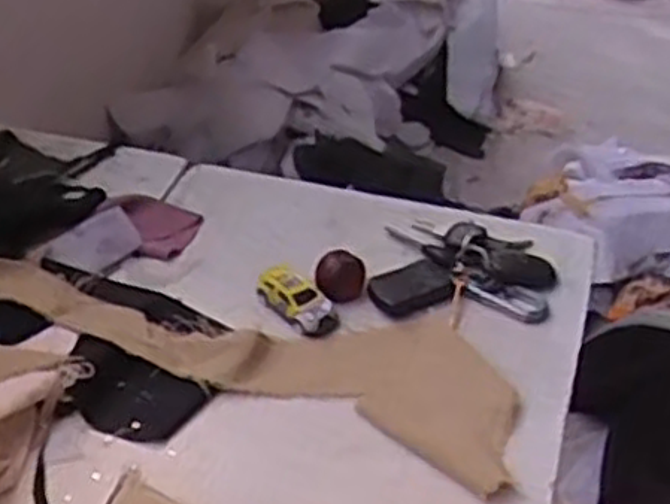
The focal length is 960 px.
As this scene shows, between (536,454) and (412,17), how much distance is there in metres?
1.158

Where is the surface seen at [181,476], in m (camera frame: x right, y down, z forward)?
(-0.091, 0.133, 0.566)

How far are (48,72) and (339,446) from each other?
3.136 ft

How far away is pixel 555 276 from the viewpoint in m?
0.696

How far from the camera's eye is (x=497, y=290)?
0.672m

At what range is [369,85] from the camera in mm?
1462

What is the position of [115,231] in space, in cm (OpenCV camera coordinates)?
(-16.2, -1.5, 71.4)

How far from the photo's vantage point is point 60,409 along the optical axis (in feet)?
1.946

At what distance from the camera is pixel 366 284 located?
67.0 centimetres

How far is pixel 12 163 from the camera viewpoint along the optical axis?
2.690 ft

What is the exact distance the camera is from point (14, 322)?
0.631 m

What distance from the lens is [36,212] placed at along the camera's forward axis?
730 millimetres

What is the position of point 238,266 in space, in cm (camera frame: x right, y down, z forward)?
(-7.1, 1.1, 71.0)

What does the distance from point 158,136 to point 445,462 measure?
3.371 ft

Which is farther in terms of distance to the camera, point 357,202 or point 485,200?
point 485,200

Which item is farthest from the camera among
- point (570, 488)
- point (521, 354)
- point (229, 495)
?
point (570, 488)

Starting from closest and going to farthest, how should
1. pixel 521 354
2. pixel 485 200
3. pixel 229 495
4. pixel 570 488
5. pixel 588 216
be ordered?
pixel 229 495, pixel 521 354, pixel 570 488, pixel 588 216, pixel 485 200

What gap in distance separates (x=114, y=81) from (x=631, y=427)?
33.29 inches

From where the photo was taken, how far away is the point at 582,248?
0.729m

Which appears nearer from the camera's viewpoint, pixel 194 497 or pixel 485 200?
pixel 194 497

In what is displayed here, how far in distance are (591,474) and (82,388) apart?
674 millimetres

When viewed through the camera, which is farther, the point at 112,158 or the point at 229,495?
the point at 112,158

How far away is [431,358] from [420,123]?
38.96 inches
